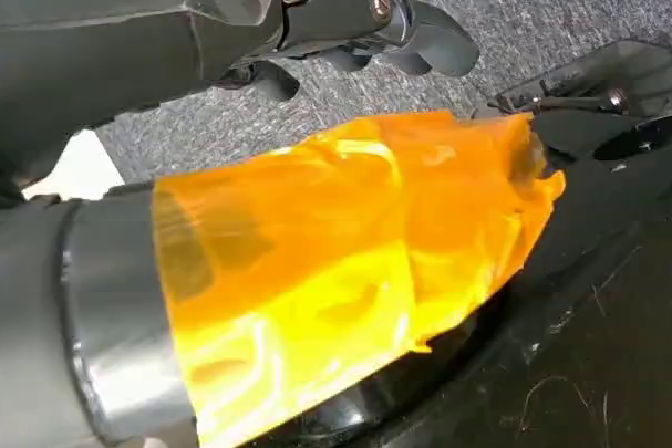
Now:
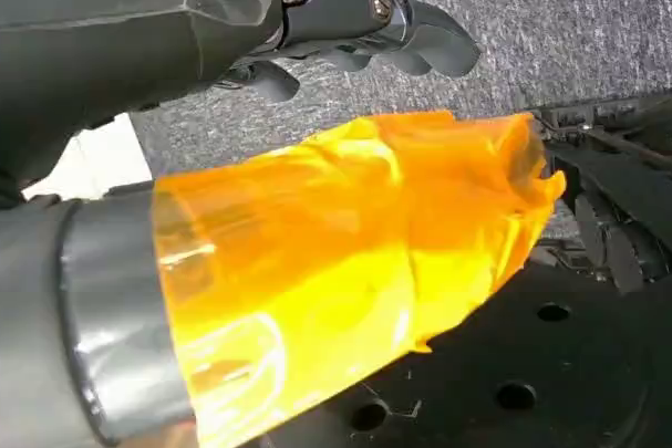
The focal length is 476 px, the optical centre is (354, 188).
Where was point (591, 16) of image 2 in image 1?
[513, 2]
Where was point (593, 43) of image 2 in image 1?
[524, 25]
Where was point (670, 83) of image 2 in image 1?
[602, 41]
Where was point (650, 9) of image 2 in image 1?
out of view
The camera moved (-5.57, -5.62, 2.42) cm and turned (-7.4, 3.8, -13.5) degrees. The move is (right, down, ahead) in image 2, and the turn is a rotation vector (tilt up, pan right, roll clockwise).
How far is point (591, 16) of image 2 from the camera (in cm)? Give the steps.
Same point in image 1: (513, 2)
Lens distortion: small
With the camera's turn undone = (513, 2) rotated by (7.4, -3.8, 13.5) degrees = (534, -26)
Shift in x = 534 - 591 = -57 px
Pixels from centre = 534 - 354 = 180 px
Depth = (focal length * move right - pixels from centre * move ahead) / shift = (476 * (-5.57) - 180 * 2.42) / (-57) = (-2651.32 - 435.6) / (-57) = -3086.92 / (-57) = 54.2 cm
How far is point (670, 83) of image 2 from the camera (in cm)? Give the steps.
Same point in image 1: (602, 41)
Lens distortion: small
With the camera's turn undone = (602, 41) rotated by (7.4, -3.8, 13.5) degrees = (607, 38)
Shift in x = 607 - 670 = -63 px
Pixels from centre = 607 - 354 = 253 px
Depth = (focal length * move right - pixels from centre * move ahead) / shift = (476 * (-5.57) - 253 * 2.42) / (-63) = (-2651.32 - 612.26) / (-63) = -3263.58 / (-63) = 51.8 cm
